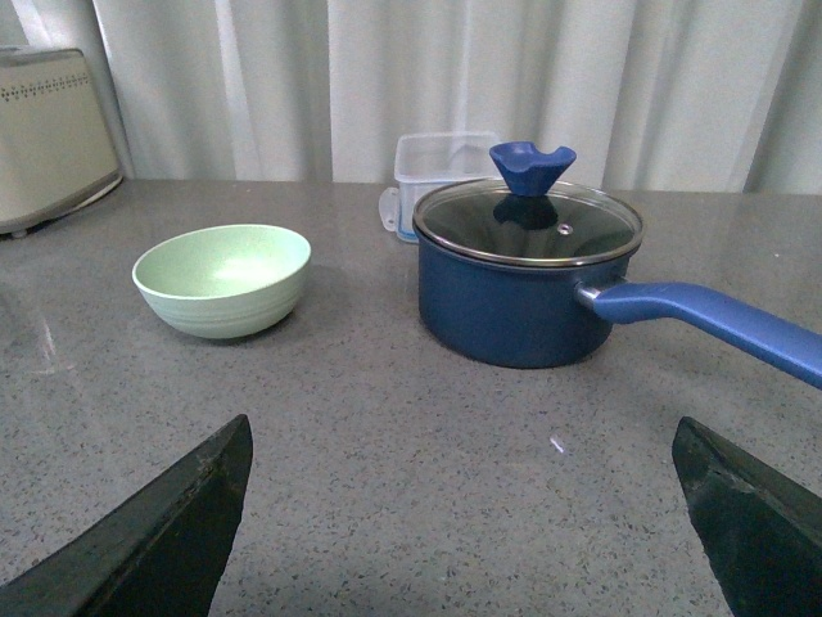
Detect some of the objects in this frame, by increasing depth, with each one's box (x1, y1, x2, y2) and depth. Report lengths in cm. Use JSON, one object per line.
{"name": "blue pot with lid", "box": [414, 141, 822, 389], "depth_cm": 30.9}
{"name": "light green bowl", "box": [132, 225, 311, 339], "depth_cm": 44.5}
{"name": "beige toaster", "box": [0, 48, 122, 237], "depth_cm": 61.1}
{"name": "white curtain", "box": [0, 0, 822, 193], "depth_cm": 65.2}
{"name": "clear plastic container", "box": [379, 131, 500, 242], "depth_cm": 72.1}

